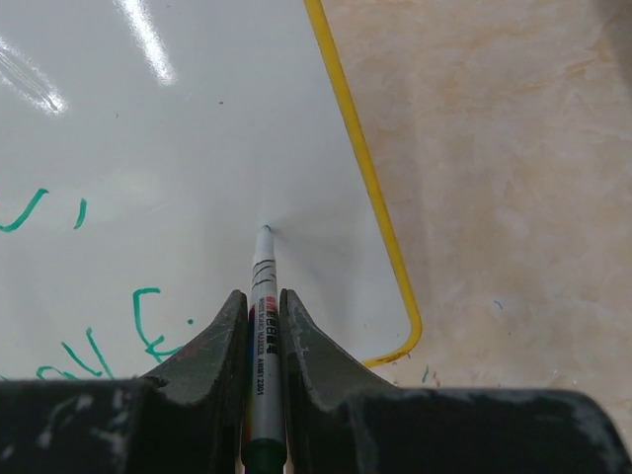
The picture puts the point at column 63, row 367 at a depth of 248 millimetres.
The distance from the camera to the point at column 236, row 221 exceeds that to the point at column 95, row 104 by 35 millimetres.
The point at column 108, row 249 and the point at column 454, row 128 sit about 260 millimetres from each other.
